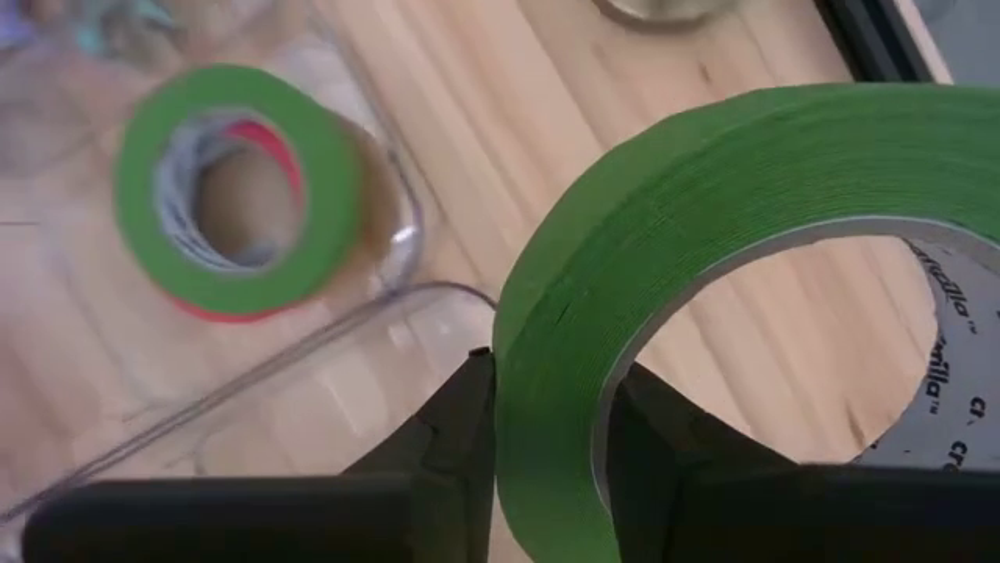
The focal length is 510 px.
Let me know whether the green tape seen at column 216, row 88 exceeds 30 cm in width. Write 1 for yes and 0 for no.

0

